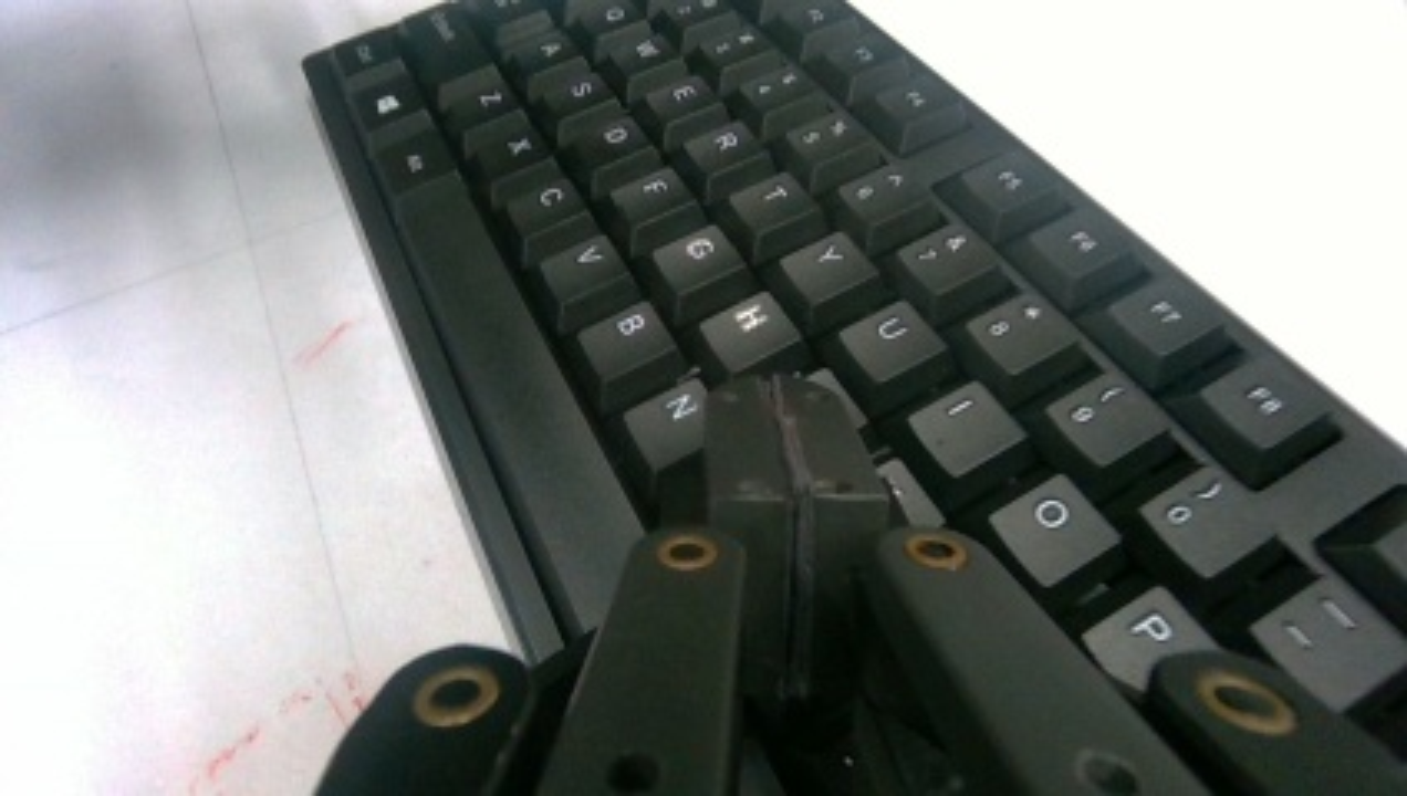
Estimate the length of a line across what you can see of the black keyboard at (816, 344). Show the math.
True span ~ 16.4 cm
Opposite edges: (387, 297), (1337, 402)
Apparent span = sqrt((1337 - 387)**2 + (402 - 297)**2) = 956 px
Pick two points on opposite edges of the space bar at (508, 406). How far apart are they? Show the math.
True span ~ 1.7 cm
Opposite edges: (475, 421), (567, 382)
Apparent span = sqrt((567 - 475)**2 + (421 - 382)**2) = 100 px
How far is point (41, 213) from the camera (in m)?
0.178
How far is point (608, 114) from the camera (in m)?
0.156
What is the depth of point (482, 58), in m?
0.172
